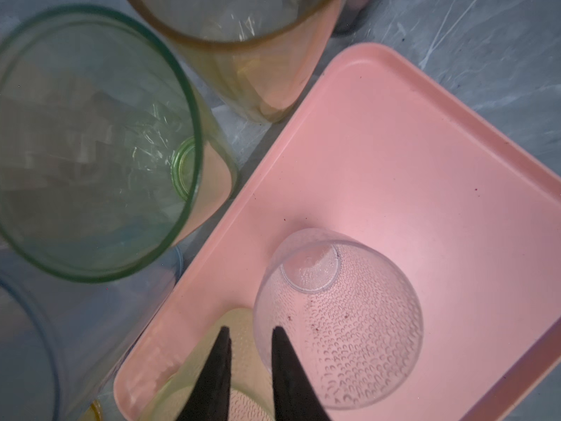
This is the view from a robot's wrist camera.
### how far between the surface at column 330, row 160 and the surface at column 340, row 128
Estimated: 25 millimetres.

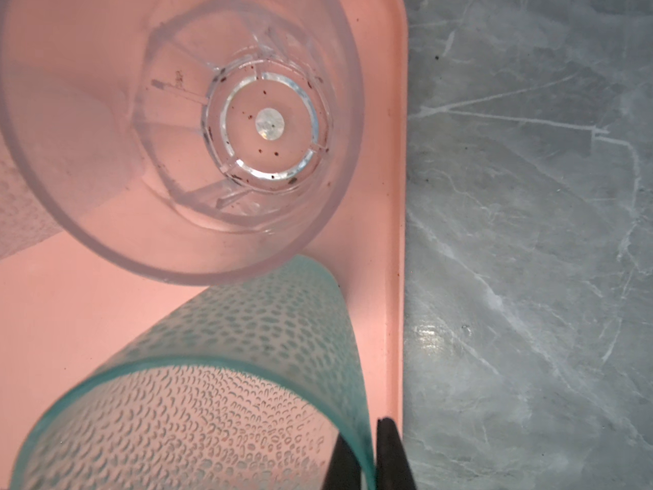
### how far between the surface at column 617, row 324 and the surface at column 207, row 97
Estimated: 253 millimetres.

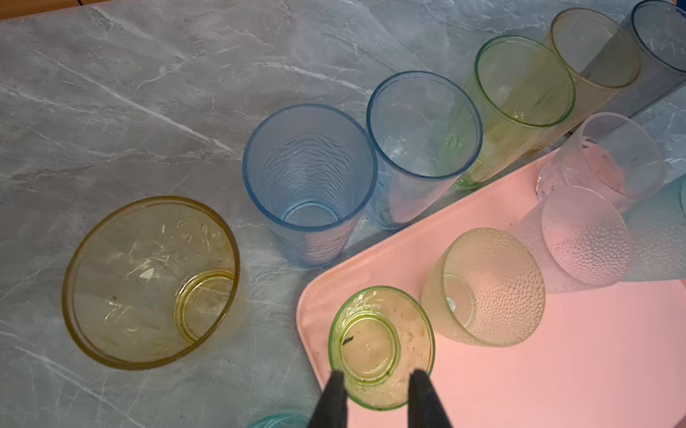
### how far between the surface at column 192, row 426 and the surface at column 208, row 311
Estimated: 79 millimetres.

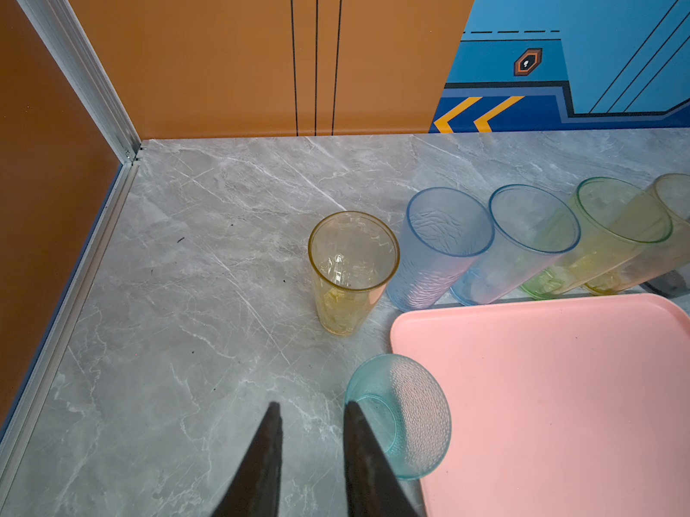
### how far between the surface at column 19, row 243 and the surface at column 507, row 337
Estimated: 621 millimetres.

